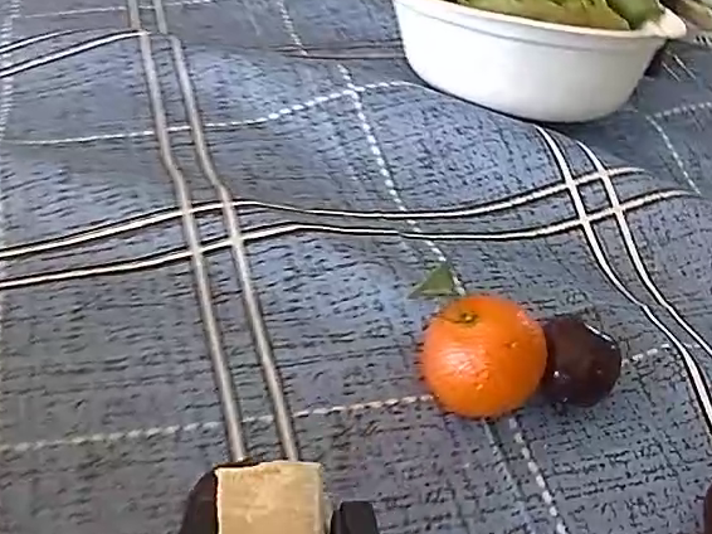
Prompt: Width of the orange at x=482, y=346 please.
(A) 3.7 cm
(B) 13.9 cm
(C) 7.2 cm
Response: (A) 3.7 cm

Prompt: depth from camera for the orange at x=482, y=346
(A) 21.4 cm
(B) 33.5 cm
(C) 8.8 cm
(D) 13.7 cm
Response: (A) 21.4 cm

